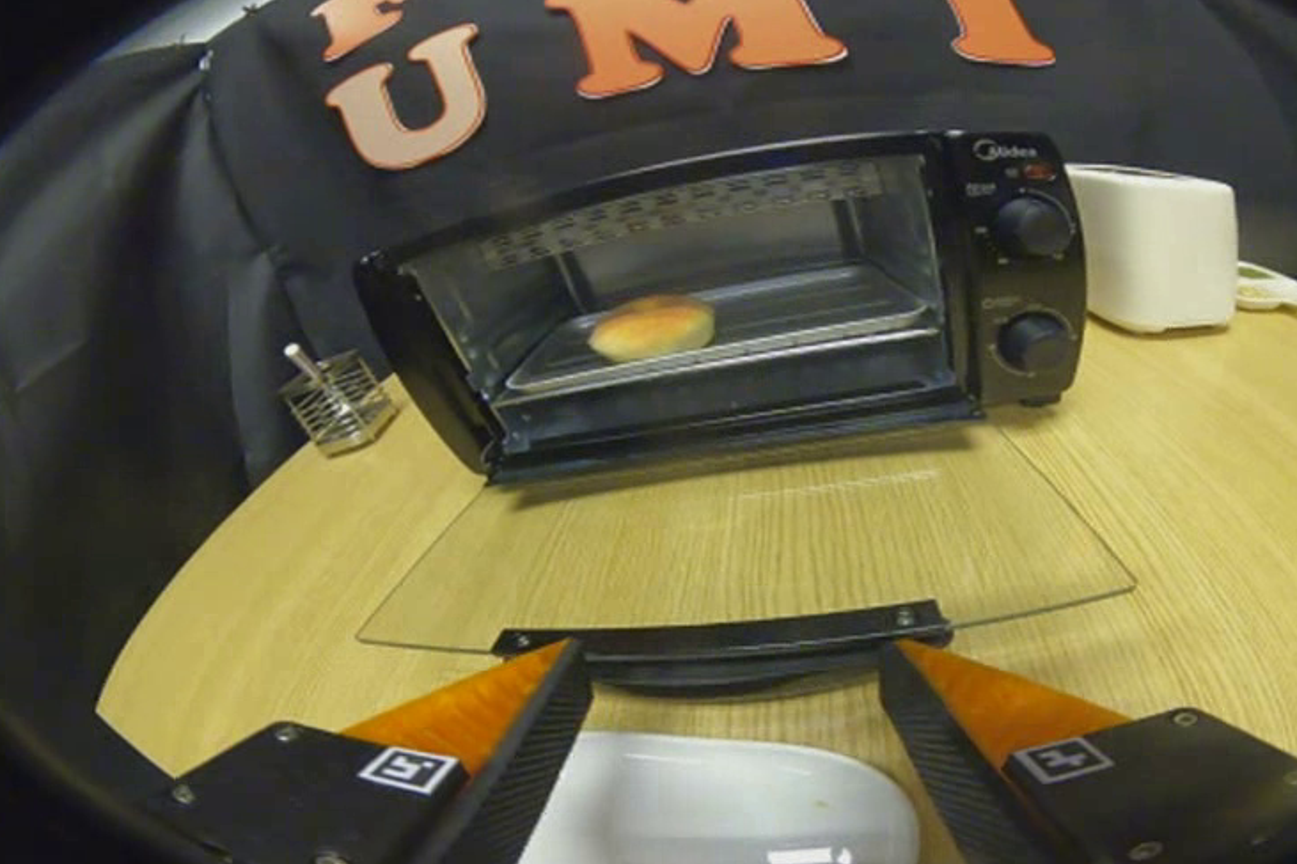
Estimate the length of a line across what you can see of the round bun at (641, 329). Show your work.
True size ≈ 7.9 cm
Edge pixels: (587, 341), (714, 315)
Apparent size = sqrt((714 - 587)^2 + (341 - 315)^2) = 130 px
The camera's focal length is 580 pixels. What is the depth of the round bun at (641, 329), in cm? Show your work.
Depth = focal length * true size / apparent size = 580 * 7.9 / 130 = 35.2 cm
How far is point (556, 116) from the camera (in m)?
0.612
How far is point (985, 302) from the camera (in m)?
0.247
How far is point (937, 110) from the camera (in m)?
0.584
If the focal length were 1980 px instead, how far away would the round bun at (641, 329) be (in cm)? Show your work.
Depth = focal length * true size / apparent size = 1980 * 7.9 / 130 = 120.3 cm
